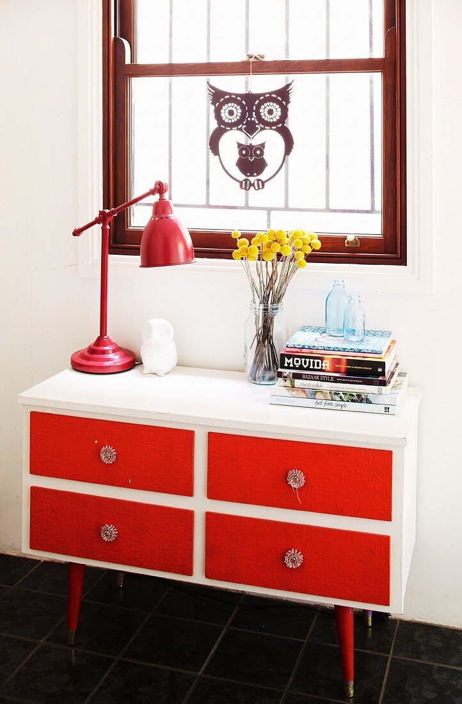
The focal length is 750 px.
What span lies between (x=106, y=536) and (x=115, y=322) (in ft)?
2.58

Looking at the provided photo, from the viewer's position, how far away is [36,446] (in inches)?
85.9

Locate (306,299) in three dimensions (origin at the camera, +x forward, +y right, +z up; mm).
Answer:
(2389, 239, 166)

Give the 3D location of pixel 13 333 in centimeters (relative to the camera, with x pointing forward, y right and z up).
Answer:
(272, -79, 7)

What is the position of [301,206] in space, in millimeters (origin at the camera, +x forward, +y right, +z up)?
(2422, 226, 470)

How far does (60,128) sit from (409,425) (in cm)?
152

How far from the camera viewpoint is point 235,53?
2.41 m

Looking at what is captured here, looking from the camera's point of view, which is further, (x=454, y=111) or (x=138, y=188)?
(x=138, y=188)

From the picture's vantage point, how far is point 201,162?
249cm

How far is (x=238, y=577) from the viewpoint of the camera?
2.04 metres

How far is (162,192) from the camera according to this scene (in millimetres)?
2219

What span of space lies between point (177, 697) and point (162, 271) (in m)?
1.30

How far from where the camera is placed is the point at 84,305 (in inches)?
103

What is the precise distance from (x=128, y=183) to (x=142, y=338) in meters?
0.53

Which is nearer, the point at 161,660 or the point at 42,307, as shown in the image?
the point at 161,660

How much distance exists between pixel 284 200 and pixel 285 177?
73mm

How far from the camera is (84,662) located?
7.21ft

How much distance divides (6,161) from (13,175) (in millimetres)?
54

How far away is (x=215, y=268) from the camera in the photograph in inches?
95.7

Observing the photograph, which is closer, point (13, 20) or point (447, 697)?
point (447, 697)

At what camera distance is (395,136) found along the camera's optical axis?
2.27 meters
